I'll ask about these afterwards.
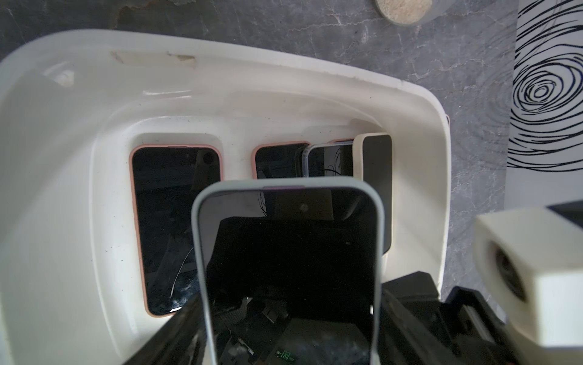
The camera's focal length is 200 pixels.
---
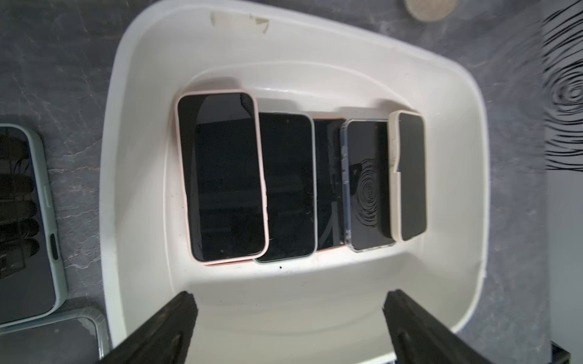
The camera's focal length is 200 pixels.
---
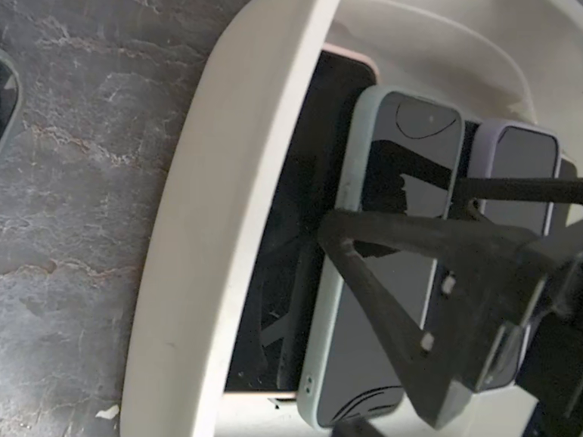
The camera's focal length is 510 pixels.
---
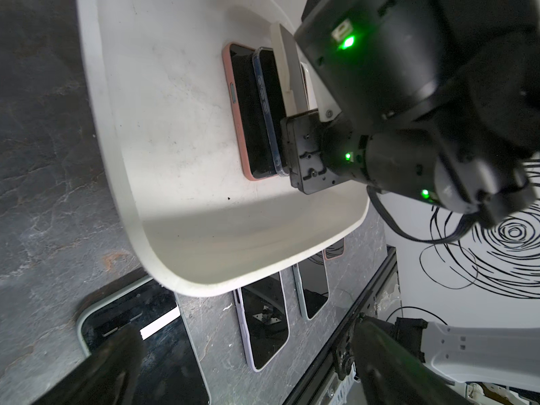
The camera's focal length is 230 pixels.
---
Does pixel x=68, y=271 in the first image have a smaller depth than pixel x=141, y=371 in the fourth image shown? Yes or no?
Yes.
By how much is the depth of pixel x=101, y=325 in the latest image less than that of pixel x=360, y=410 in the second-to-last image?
4.7 inches.
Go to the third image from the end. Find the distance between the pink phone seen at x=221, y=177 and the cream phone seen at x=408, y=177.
8.7 inches.
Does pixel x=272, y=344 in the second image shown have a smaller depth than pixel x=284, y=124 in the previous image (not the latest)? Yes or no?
No.
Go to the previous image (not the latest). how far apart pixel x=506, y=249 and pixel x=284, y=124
3.0 inches.
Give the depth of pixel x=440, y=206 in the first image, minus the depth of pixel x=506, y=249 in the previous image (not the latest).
2.2 inches.
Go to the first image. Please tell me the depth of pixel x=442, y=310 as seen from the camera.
5.5 inches.
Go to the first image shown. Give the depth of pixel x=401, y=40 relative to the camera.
11.2 inches.
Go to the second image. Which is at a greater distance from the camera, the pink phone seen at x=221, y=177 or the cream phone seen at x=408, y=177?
The cream phone.
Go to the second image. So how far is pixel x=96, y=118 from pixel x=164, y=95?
2.8 inches.
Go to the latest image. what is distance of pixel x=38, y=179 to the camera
5.4 inches.
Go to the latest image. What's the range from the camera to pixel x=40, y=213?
5.4 inches.
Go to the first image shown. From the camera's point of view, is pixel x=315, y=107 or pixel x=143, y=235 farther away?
Pixel x=315, y=107.
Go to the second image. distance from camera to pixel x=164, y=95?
7.0 inches.
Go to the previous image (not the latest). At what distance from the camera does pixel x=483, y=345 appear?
7.3 inches.
